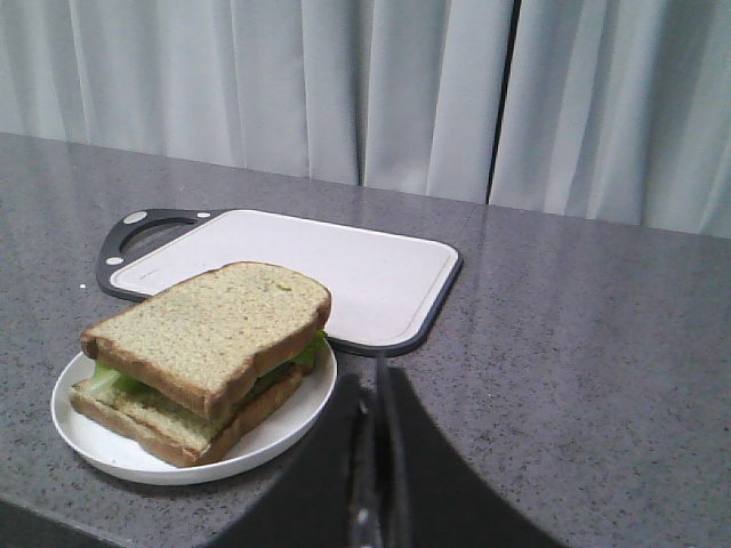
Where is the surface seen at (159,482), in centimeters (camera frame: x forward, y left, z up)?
(31.5, 11.3, -12.3)

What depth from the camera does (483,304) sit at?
1.755 feet

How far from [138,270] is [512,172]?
0.499 m

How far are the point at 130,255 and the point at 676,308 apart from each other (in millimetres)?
551

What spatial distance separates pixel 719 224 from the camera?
71.8 centimetres

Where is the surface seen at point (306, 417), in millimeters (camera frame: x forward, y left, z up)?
(372, 37, -103)

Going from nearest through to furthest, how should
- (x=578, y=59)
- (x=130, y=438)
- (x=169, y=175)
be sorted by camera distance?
(x=130, y=438), (x=578, y=59), (x=169, y=175)

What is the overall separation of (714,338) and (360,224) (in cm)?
39.7

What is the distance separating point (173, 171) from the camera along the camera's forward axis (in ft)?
2.902

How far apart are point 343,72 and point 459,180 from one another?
22.7 centimetres

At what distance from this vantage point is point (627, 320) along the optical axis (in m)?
0.518

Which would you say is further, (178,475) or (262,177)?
(262,177)

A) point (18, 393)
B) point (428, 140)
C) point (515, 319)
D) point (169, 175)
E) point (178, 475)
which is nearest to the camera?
point (178, 475)

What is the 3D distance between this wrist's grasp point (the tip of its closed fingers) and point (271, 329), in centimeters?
25.0

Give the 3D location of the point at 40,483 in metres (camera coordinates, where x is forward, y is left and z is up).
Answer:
(0.323, 0.183, -0.127)

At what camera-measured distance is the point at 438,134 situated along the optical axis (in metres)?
0.793

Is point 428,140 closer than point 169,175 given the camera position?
Yes

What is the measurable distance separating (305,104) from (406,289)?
41.8cm

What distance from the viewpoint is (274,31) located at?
0.812m

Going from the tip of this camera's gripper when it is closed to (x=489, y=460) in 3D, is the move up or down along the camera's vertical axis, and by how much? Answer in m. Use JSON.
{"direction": "down", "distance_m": 0.092}

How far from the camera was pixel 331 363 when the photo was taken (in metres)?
0.405

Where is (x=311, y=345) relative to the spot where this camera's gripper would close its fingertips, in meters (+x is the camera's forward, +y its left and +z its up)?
(0.276, 0.038, -0.027)

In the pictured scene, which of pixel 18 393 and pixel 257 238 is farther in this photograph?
pixel 257 238

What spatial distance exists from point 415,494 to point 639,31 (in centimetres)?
72.3

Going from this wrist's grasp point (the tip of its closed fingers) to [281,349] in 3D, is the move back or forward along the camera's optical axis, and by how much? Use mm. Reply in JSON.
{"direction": "forward", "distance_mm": 233}

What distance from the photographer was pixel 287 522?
66 mm

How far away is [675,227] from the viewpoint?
74.0cm
